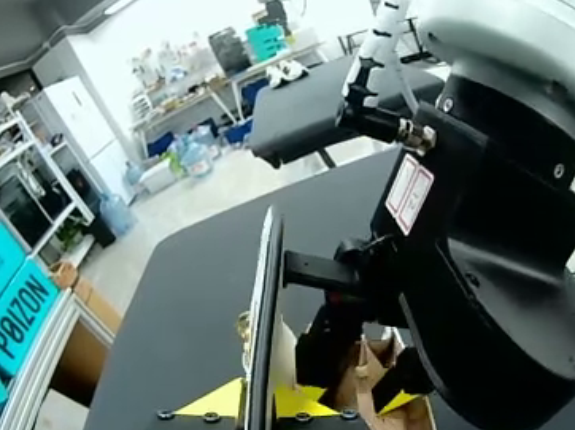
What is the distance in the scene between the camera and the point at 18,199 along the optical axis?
8.218 feet

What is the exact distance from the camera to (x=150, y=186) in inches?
159.69

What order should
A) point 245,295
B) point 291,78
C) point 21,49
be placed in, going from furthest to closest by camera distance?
1. point 21,49
2. point 291,78
3. point 245,295

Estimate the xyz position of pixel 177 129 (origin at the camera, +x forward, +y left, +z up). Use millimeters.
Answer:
(4667, 1585, 1300)

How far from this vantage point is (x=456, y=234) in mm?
92

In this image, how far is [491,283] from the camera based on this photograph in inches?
3.16

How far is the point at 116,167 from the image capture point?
159.36 inches

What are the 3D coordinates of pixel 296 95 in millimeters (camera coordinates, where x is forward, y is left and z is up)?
(1531, -49, 568)

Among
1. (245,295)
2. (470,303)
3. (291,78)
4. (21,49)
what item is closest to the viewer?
(470,303)

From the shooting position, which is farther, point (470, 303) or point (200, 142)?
point (200, 142)

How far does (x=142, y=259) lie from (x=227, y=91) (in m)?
2.835

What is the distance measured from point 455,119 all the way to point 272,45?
4766mm

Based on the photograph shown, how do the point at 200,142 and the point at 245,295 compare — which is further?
the point at 200,142

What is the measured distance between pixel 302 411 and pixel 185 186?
3.897 metres

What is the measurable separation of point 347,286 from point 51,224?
3588 mm

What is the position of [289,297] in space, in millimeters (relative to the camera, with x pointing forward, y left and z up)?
(455, -4, -114)

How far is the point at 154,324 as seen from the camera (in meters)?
0.523

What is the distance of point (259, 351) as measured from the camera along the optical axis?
89mm

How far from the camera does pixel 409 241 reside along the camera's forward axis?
11.4 centimetres

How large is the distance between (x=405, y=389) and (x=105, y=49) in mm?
5743

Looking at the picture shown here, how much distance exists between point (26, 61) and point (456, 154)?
5743 mm

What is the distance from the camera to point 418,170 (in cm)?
11.7

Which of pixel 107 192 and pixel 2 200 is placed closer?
pixel 2 200
